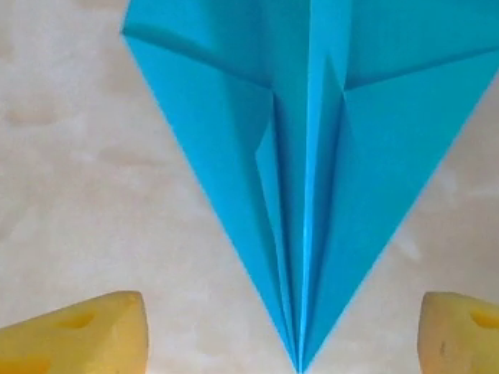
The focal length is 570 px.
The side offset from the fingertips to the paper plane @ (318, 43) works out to 1 cm right.
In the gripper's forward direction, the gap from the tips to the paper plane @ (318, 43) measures 10 cm.
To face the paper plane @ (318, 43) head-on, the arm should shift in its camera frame up.
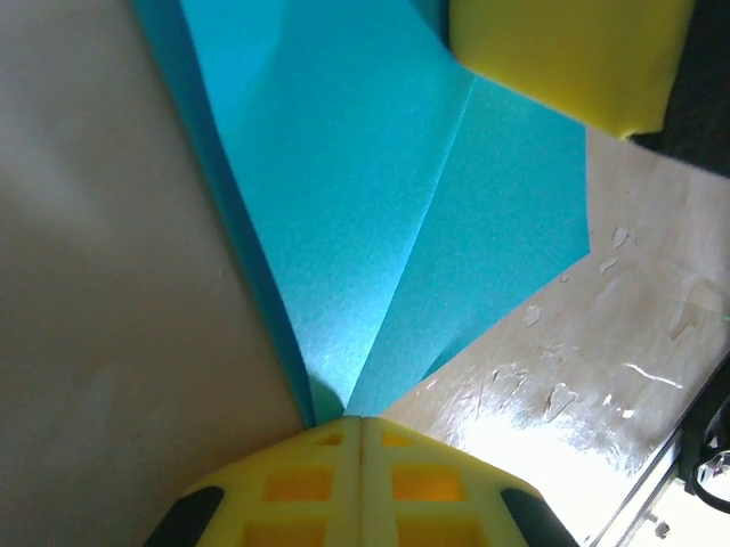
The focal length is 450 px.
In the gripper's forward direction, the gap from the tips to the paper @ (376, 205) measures 1 cm.
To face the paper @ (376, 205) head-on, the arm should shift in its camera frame up.
